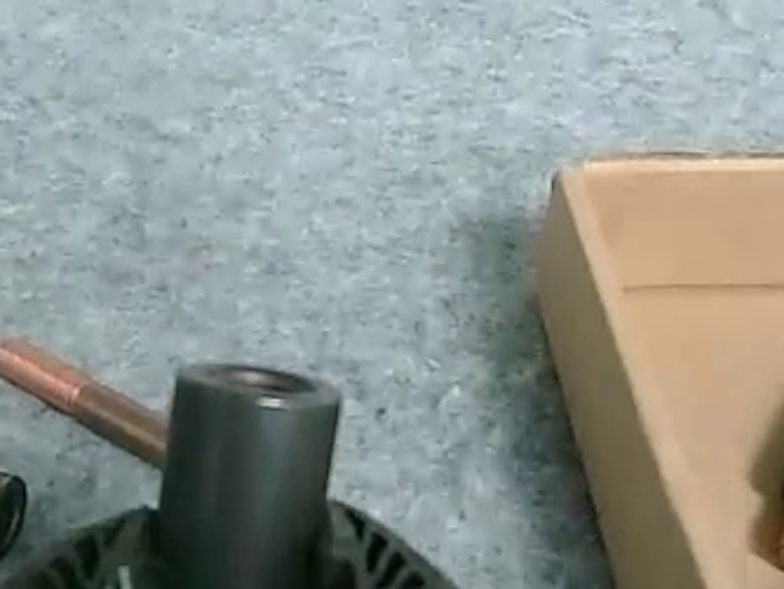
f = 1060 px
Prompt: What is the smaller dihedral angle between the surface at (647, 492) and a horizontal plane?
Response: 88°

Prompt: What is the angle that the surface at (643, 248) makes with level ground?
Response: 84°

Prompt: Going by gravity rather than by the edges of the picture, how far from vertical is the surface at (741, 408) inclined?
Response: 90°

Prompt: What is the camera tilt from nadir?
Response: 46°

